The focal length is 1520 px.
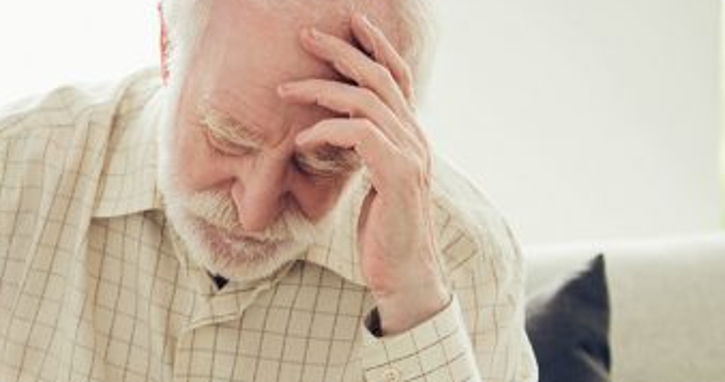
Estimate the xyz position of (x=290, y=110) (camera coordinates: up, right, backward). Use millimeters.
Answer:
(72, -65, -1366)

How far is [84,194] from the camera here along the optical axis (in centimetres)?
158

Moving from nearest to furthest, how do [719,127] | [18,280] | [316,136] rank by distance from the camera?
[316,136]
[18,280]
[719,127]

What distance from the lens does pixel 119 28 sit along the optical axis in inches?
119

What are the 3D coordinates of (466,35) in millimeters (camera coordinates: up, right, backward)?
(277, 184, -2756)

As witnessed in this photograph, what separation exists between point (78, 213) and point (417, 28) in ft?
1.34

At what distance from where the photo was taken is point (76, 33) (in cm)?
303

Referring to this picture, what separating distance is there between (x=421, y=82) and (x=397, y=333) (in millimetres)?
258

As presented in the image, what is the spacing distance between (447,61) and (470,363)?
1.44 m

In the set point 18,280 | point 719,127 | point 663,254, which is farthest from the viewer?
point 719,127

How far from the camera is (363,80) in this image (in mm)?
1357

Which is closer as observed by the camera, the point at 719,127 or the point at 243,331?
the point at 243,331

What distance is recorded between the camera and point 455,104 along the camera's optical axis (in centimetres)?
276

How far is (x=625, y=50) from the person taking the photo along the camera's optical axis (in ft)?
9.09

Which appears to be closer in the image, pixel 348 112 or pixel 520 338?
pixel 348 112

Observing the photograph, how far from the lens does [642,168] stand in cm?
277

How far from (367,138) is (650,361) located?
33.9 inches

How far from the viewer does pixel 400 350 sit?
1357mm

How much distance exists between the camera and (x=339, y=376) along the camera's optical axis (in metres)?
1.52

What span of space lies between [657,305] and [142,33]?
4.35 feet

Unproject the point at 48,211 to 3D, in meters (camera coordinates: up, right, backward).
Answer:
(-0.02, -0.33, -1.56)

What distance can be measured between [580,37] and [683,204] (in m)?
0.35
